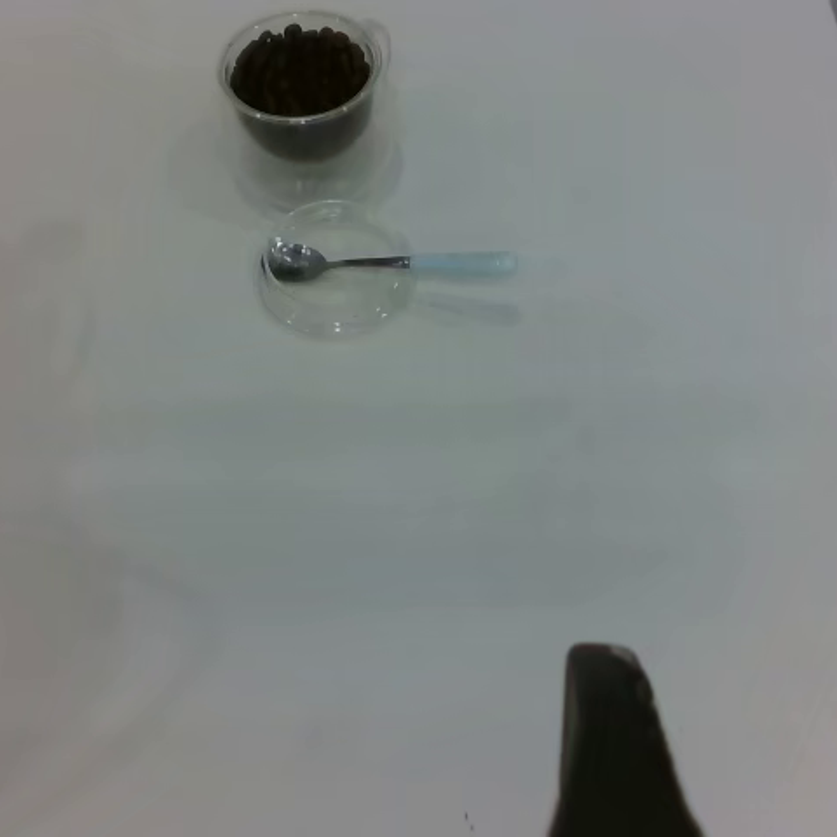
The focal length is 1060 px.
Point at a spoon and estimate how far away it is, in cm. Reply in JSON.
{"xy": [295, 262], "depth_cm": 59.4}
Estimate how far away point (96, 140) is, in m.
0.651
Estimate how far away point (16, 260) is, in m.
0.604
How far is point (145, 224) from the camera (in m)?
0.615
